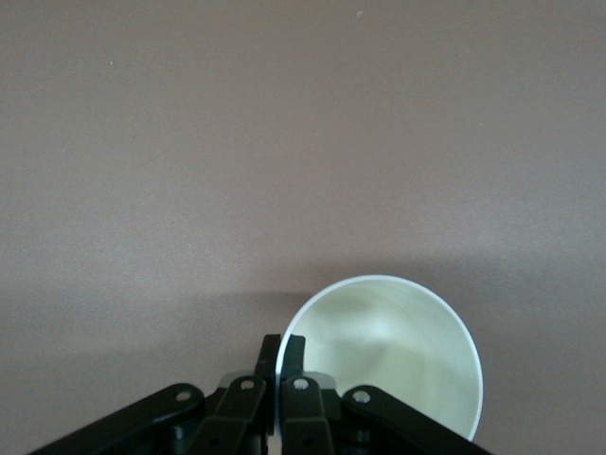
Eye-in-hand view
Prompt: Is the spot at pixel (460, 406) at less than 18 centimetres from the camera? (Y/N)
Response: Y

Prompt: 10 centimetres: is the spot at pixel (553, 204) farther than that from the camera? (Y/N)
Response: Y

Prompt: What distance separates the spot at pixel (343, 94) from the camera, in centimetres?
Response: 26 centimetres

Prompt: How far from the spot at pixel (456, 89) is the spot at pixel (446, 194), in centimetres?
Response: 8 centimetres

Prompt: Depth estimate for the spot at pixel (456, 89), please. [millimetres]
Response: 261 millimetres

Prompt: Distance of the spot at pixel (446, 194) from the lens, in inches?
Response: 10 inches

